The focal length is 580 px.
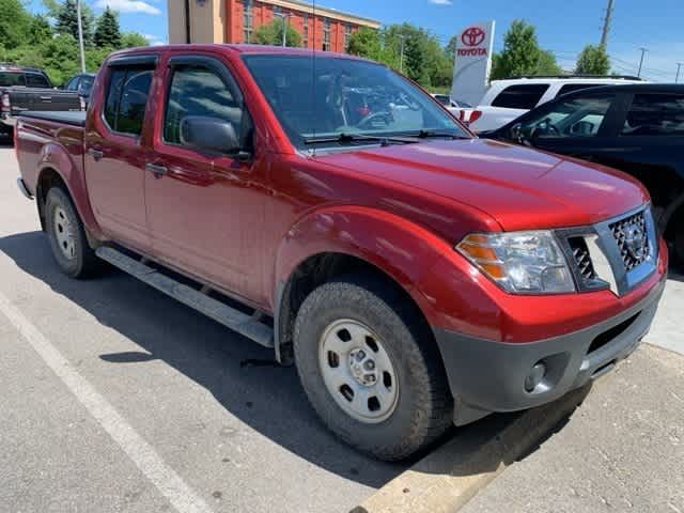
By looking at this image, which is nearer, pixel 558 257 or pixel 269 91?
pixel 558 257

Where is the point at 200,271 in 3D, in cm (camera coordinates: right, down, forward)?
(-88, 10, 359)

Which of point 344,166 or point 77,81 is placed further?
point 77,81

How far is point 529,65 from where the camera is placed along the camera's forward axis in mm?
60844

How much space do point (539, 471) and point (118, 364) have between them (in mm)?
2551

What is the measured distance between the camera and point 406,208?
2.36 m

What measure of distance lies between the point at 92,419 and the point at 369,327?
163 cm

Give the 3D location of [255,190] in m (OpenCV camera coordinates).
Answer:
(-0.44, -0.34, 3.00)

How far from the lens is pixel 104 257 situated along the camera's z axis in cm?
454

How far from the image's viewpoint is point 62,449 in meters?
2.79

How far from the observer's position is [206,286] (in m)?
3.68

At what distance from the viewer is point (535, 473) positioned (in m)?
2.64

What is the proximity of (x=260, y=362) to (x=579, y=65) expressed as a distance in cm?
6557

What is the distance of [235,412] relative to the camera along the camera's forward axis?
3154mm

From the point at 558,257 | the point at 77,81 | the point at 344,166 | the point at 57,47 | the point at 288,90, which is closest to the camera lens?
the point at 558,257

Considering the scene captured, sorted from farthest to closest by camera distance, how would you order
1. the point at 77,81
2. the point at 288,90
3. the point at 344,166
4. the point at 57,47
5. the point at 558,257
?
the point at 57,47
the point at 77,81
the point at 288,90
the point at 344,166
the point at 558,257

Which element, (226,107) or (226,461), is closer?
(226,461)

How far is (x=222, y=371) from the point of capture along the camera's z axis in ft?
11.9

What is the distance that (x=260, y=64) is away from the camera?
3.33m

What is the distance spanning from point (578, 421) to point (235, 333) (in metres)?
2.33

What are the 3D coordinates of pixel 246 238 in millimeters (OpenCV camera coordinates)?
(-514, -95, 3121)

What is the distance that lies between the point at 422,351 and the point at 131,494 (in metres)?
1.39

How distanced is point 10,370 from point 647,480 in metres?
3.55
